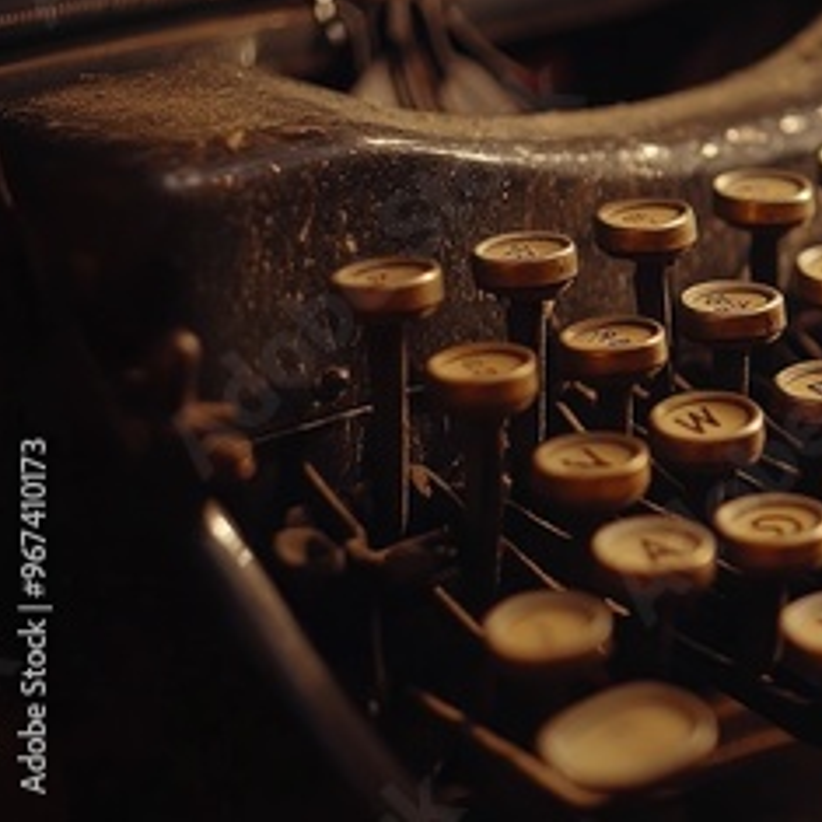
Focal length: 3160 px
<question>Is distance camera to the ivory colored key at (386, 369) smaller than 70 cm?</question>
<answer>Yes.</answer>
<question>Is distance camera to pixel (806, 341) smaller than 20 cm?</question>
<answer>No.</answer>
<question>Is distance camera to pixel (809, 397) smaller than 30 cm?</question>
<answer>No.</answer>
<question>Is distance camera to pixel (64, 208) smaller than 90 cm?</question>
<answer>Yes.</answer>
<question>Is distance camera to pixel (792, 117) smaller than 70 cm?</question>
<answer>Yes.</answer>
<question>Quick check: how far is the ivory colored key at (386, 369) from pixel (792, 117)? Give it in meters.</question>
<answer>Approximately 0.095 m.</answer>
